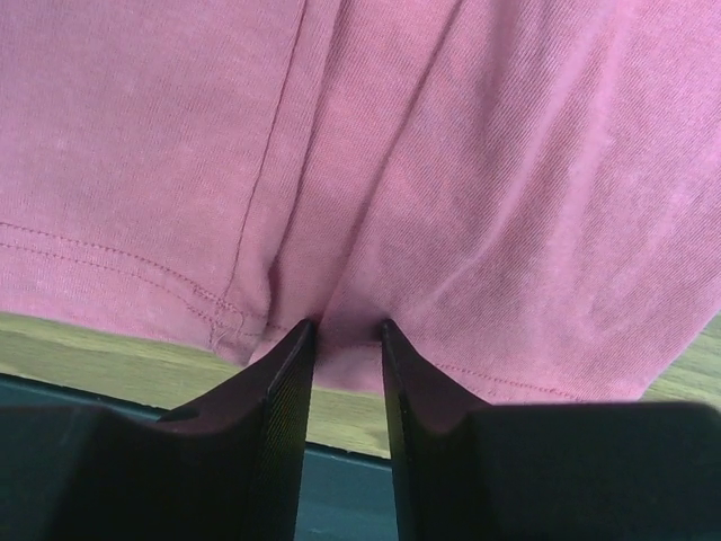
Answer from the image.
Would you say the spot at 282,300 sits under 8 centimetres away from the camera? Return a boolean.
false
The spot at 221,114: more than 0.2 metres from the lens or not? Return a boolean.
false
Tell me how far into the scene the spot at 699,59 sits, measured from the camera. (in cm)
10.4 centimetres
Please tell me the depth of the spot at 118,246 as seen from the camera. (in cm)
13.3 centimetres
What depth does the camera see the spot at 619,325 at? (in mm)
149 millimetres
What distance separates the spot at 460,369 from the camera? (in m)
0.157 metres
